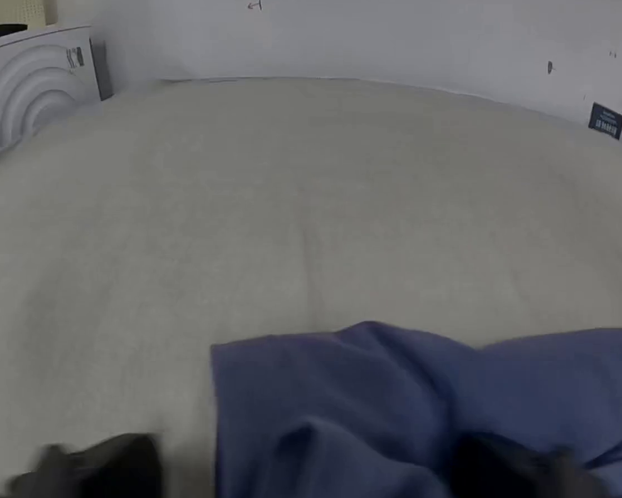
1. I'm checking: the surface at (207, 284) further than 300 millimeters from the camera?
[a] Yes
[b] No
[b]
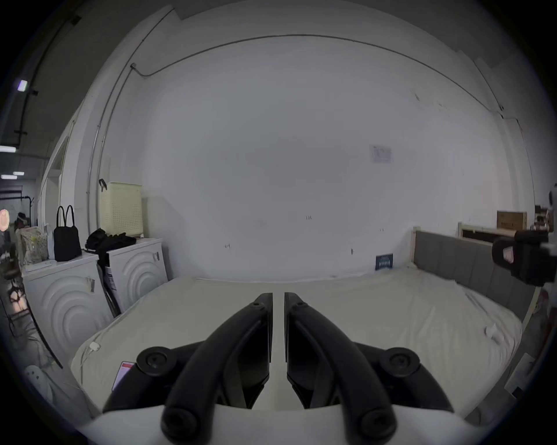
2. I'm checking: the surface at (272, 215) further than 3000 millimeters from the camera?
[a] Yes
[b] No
[b]
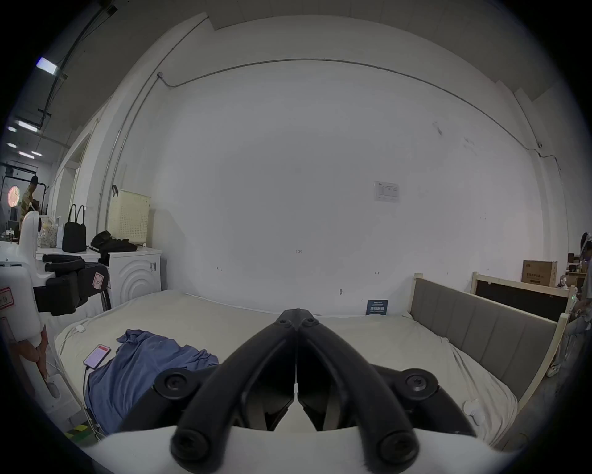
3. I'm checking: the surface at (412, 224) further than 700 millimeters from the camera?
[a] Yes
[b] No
[a]
